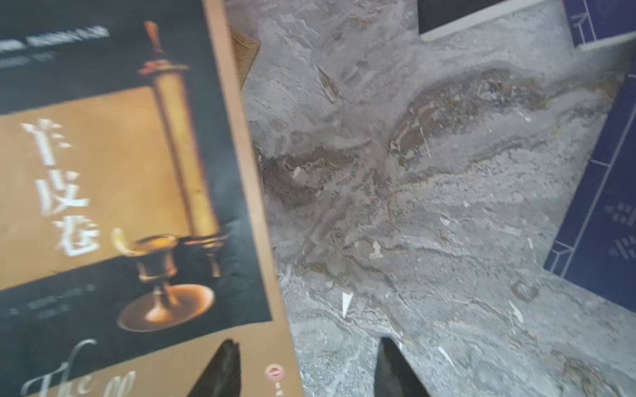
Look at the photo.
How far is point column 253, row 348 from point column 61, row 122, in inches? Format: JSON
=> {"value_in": 4.5}
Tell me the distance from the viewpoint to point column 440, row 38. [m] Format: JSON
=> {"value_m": 0.293}
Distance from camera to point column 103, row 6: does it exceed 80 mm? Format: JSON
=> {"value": true}
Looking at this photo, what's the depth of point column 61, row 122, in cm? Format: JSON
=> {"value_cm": 12.0}
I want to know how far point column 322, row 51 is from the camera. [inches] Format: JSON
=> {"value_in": 14.8}
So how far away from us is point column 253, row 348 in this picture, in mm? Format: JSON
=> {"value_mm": 156}
